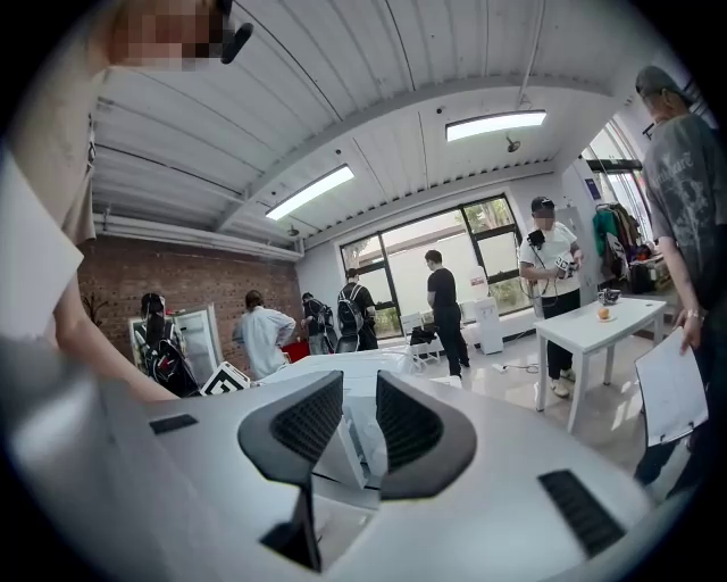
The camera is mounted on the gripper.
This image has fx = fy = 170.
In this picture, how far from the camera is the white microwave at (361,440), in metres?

0.30 metres.

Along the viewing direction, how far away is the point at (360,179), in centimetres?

223 centimetres.

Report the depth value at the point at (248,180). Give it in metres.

1.64 metres.

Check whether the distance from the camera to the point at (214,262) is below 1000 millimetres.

Nope.

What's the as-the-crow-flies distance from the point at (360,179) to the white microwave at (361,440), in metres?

2.72 metres.

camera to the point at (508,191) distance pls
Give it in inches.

94 inches.

